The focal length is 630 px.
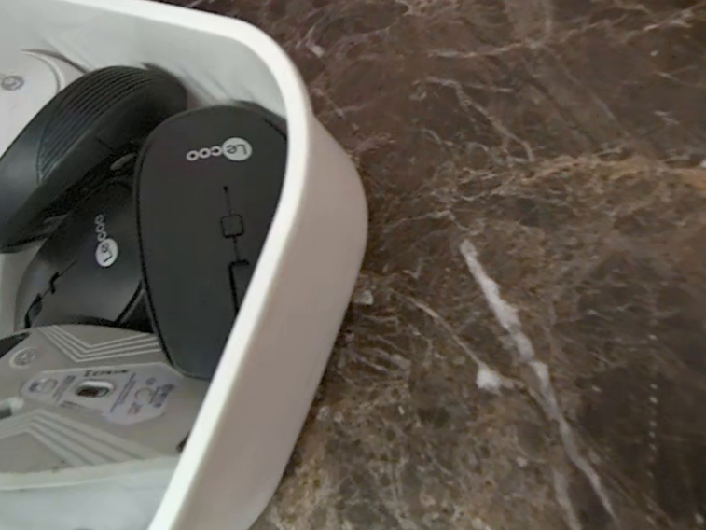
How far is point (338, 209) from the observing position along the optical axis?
187mm

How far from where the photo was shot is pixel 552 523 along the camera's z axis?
17.7cm

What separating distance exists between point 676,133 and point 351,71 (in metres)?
0.123

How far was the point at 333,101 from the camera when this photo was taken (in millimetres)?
247

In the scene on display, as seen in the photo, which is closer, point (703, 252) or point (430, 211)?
point (703, 252)

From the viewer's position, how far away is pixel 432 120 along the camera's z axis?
224mm

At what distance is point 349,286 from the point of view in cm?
20.6

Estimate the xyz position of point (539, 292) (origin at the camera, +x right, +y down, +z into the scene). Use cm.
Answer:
(5.9, 0.7, 19.3)

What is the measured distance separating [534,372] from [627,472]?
0.114ft

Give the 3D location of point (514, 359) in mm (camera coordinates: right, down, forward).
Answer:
(50, 26, 192)

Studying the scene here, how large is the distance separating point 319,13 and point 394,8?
3.5 cm

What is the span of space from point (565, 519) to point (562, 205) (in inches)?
3.37

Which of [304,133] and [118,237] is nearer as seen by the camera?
[304,133]

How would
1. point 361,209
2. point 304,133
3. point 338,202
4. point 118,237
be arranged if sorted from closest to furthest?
1. point 304,133
2. point 338,202
3. point 361,209
4. point 118,237

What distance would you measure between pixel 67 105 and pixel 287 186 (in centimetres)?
10.8

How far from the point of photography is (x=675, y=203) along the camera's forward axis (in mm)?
179

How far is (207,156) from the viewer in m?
0.204

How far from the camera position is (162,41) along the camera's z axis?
0.217m

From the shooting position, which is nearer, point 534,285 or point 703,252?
point 703,252

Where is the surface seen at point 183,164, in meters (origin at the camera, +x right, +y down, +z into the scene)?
(-0.054, -0.031, 0.204)

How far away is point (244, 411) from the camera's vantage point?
0.552 feet

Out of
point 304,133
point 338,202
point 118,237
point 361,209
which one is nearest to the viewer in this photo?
point 304,133

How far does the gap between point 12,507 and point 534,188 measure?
0.174 metres
